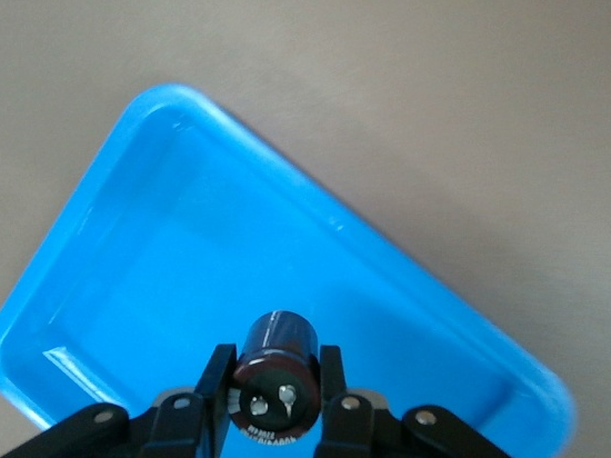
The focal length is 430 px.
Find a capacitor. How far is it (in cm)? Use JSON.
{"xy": [274, 377], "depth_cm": 13.1}
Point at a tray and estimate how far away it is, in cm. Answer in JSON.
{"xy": [167, 230], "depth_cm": 30.7}
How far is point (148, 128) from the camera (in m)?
0.276
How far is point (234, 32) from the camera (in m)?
0.282
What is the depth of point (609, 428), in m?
0.277
